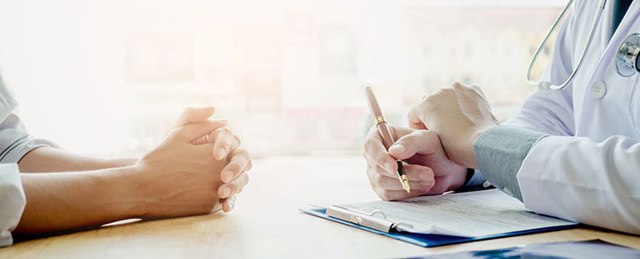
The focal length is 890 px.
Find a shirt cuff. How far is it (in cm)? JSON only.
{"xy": [504, 155], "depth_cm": 105.0}
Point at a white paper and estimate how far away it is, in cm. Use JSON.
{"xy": [461, 213], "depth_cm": 102.5}
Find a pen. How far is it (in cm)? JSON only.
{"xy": [385, 134], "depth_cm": 119.8}
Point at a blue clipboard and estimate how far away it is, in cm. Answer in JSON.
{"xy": [430, 236], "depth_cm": 91.5}
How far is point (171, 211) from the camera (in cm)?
107.2
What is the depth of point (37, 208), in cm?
97.6
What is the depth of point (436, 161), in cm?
117.9
